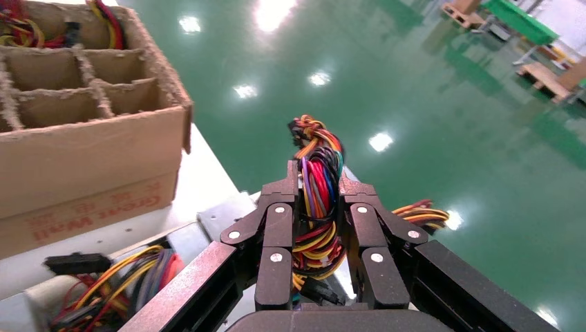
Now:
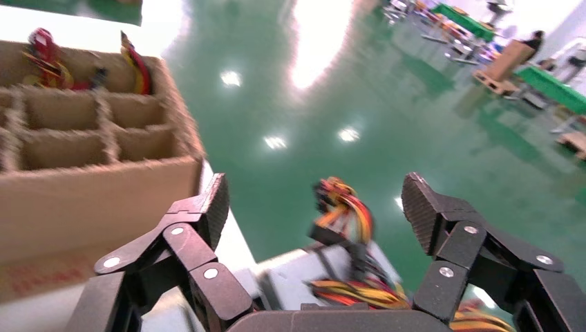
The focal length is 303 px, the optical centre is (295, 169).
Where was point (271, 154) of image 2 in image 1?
[244, 102]
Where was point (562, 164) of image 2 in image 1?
[521, 95]
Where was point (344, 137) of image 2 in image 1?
[315, 81]
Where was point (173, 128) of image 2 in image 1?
[157, 81]
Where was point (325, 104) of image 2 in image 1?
[294, 48]
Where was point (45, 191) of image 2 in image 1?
[55, 145]
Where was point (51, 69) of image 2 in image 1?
[21, 26]
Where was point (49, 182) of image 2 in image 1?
[58, 136]
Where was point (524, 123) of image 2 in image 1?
[489, 56]
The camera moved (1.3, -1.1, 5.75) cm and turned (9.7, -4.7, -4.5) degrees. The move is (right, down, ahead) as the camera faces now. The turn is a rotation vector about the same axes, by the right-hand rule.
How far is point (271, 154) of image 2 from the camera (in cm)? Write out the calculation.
Same point in image 1: (244, 102)
Lens distortion: small
With the camera's turn undone = (244, 102) rotated by (-9.7, 4.7, 4.5) degrees = (273, 152)
Shift in x = 273 − 271 = 2 px, too small to triangulate
Estimated depth ≈ 207.8 cm
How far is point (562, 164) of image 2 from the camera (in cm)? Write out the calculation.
Same point in image 1: (521, 95)
Lens distortion: small
With the camera's turn undone = (521, 95) rotated by (-9.7, 4.7, 4.5) degrees = (560, 164)
Shift in x = 560 − 562 = -2 px, too small to triangulate
Estimated depth ≈ 405.2 cm
